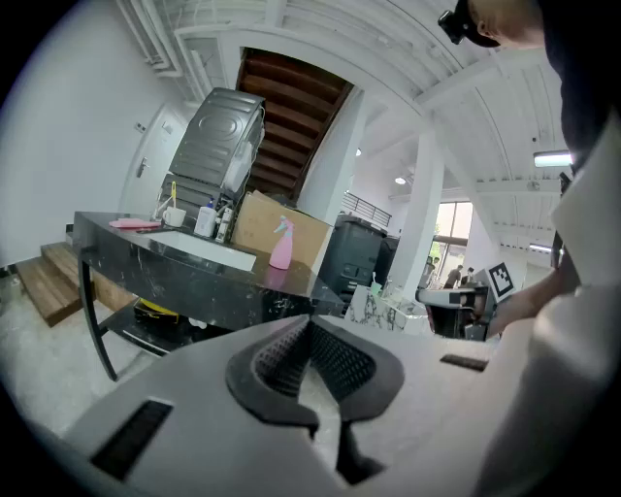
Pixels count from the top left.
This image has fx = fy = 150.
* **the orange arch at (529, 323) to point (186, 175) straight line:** no orange arch visible
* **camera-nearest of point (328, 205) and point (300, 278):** point (300, 278)
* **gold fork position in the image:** not visible
